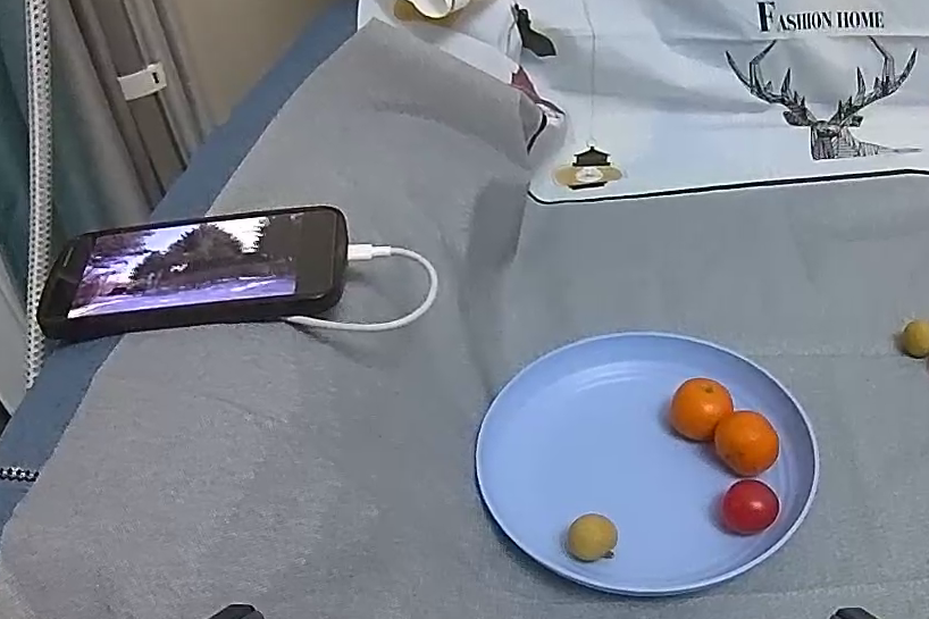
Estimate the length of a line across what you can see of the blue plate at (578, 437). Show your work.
Real size ≈ 19.6 cm
Edge pixels: (476, 464), (817, 464)
Size in pixels = 817 - 476 = 341 px
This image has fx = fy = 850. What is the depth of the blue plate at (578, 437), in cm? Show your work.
Depth = focal length · real size / size in pixels = 850 · 19.6 / 341 = 48.9 cm
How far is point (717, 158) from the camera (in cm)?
73.8
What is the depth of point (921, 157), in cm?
70.2
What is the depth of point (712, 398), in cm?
49.7
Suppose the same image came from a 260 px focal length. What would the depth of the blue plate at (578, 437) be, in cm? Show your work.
Depth = focal length · real size / size in pixels = 260 · 19.6 / 341 = 14.9 cm
